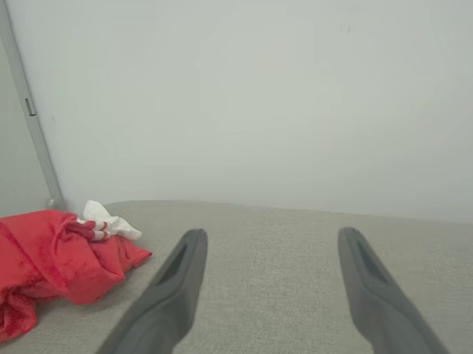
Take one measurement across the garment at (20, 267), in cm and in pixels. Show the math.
True span ≈ 8.5 cm
Edge pixels: (1, 218), (36, 308)
Apparent span = √((36 - 1)² + (308 - 218)²) = 97 px
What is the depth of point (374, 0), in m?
0.531
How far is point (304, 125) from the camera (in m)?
0.635
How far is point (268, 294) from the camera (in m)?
0.312
